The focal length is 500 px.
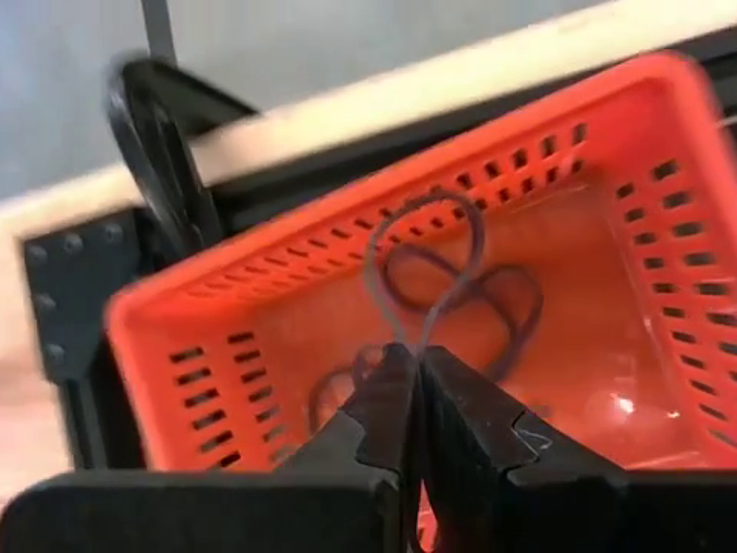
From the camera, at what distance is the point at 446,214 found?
0.478 ft

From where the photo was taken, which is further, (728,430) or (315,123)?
(315,123)

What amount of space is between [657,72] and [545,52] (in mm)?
63

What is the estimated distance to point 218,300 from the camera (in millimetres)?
159

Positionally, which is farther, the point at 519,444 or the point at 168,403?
the point at 168,403

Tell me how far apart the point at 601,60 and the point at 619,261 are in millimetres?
60

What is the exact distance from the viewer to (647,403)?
145mm

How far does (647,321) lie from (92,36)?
1.468m

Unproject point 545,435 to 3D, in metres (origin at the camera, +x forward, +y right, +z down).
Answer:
(0.066, 0.024, 0.021)

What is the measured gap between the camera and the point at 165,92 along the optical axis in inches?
6.96

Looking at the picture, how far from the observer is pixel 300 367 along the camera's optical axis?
18.2 cm

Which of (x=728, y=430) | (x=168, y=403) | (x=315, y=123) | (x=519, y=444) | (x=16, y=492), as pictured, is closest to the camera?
(x=519, y=444)

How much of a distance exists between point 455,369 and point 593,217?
0.271 feet

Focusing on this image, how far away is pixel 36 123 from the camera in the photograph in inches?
51.72

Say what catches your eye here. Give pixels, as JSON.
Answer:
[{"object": "dark band", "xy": [426, 263]}]

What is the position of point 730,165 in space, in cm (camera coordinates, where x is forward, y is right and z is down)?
(9.4, 7.0, -2.1)

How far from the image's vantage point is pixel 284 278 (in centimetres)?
16.2

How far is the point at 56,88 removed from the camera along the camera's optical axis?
4.218 ft
